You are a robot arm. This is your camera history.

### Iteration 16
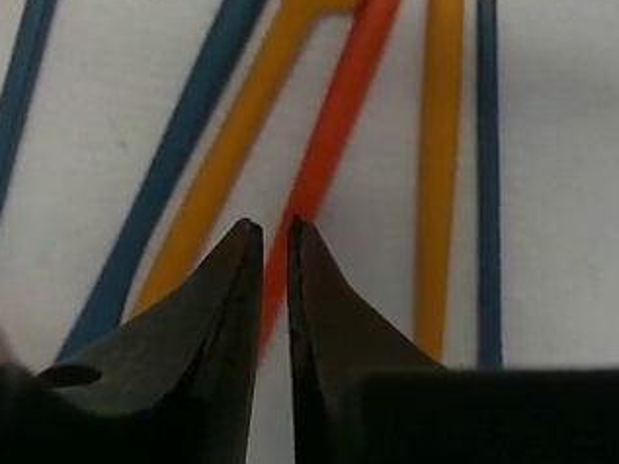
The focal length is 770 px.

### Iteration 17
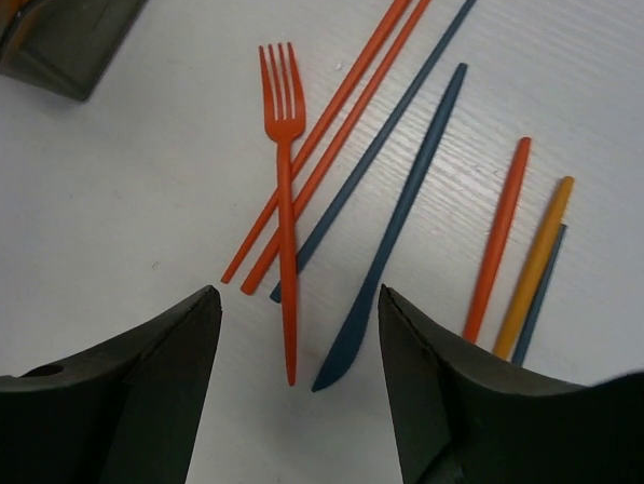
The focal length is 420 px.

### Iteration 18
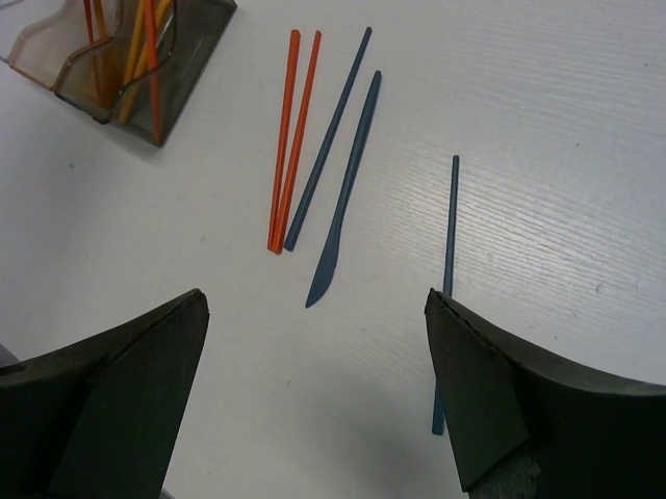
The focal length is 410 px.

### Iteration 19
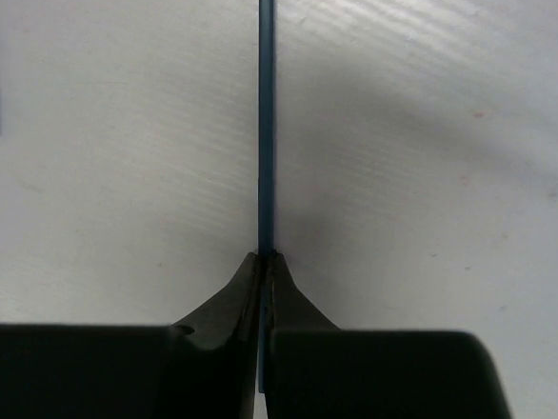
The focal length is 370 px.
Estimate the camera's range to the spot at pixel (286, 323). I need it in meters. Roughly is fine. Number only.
0.08
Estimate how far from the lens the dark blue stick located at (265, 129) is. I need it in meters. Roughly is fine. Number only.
0.13
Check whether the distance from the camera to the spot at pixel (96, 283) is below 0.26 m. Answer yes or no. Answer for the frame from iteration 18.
no
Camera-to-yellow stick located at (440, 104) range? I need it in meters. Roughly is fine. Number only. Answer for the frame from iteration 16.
0.17
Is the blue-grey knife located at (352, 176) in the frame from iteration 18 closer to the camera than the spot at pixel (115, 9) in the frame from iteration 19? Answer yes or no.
no
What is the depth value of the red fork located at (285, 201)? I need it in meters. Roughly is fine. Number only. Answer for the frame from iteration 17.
0.23
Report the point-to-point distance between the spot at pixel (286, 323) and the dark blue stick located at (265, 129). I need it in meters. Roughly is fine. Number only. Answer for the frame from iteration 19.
0.07
